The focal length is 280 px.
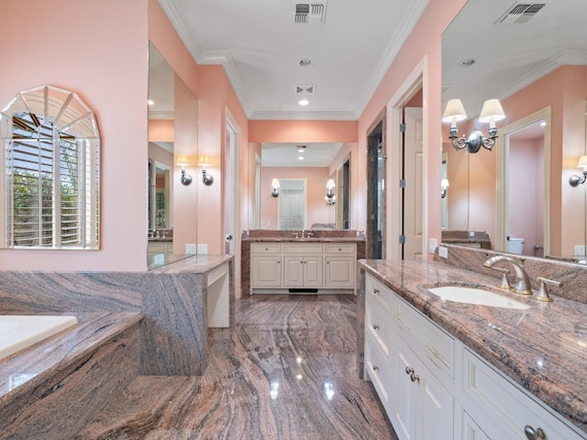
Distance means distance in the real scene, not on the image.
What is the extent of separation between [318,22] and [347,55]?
1.95ft

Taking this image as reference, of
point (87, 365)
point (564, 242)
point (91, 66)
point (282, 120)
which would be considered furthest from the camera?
point (282, 120)

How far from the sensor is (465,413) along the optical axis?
0.80 metres

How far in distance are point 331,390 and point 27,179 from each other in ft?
8.28

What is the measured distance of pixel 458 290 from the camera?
131 centimetres

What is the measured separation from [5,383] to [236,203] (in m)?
2.82

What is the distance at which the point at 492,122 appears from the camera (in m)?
1.52

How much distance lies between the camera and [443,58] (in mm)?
1882

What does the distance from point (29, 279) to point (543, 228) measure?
9.74ft

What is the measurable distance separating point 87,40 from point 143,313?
190 centimetres

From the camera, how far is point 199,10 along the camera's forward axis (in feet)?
7.67

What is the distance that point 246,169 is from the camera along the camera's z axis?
4244 millimetres

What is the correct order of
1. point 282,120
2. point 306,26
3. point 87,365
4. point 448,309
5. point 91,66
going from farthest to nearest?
1. point 282,120
2. point 306,26
3. point 91,66
4. point 87,365
5. point 448,309

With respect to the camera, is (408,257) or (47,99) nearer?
(47,99)

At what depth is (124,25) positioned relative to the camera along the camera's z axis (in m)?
1.95

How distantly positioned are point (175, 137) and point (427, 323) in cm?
239

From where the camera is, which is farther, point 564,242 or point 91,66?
point 91,66

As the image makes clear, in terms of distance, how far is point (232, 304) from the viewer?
9.85 feet

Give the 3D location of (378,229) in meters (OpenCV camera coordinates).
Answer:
(1.19, 0.13, 3.97)

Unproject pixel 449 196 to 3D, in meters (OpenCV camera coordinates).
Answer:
(1.05, -0.16, 1.91)

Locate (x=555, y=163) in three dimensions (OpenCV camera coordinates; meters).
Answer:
(1.08, -0.23, 1.16)

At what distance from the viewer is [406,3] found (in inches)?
86.7
